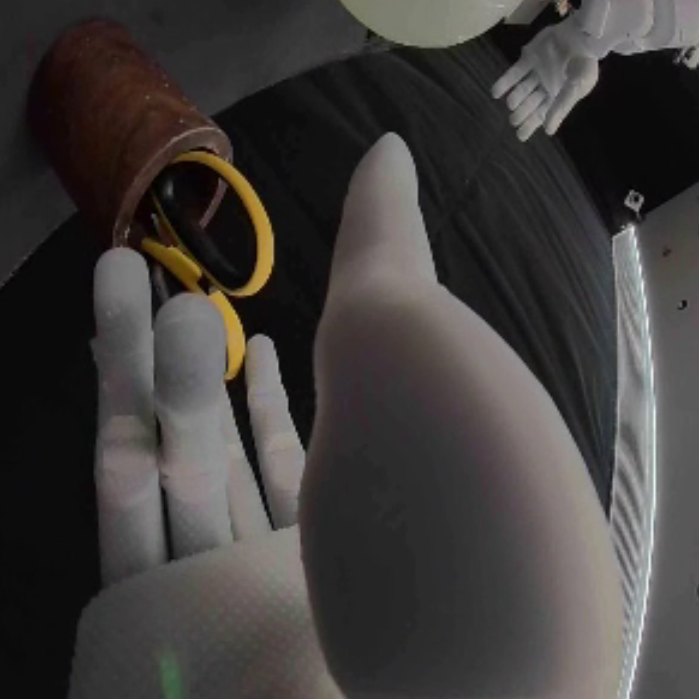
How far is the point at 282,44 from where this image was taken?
295 millimetres

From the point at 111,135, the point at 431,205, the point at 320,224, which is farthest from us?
the point at 431,205

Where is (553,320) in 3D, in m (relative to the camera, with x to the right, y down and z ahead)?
(0.866, -0.109, 1.213)

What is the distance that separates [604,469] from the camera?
4.027 ft

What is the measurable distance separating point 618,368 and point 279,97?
6.699 feet

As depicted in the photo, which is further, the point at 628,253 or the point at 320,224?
the point at 628,253

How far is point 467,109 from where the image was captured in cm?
129.5

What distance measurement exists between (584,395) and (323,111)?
1412 mm

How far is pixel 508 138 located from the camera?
1.446 metres

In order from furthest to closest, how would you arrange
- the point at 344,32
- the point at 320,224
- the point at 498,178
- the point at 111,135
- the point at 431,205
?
the point at 498,178, the point at 431,205, the point at 320,224, the point at 344,32, the point at 111,135

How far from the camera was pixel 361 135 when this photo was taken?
2.878ft

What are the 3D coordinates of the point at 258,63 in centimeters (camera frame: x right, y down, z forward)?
(-9.5, -24.5, 28.7)

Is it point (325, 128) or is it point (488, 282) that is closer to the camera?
point (325, 128)

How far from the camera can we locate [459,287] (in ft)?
3.066

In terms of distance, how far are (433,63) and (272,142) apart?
41.89 inches

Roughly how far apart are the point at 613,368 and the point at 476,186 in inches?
49.86

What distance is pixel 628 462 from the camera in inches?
47.21

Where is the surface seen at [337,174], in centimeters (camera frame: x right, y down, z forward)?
(-2.9, -36.2, 78.8)

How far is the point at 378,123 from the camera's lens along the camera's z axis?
0.934m

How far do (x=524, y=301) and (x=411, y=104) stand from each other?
72.4 centimetres

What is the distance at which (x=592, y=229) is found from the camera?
1873 mm

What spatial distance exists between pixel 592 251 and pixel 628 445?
3.433 ft

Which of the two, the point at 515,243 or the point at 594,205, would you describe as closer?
the point at 515,243
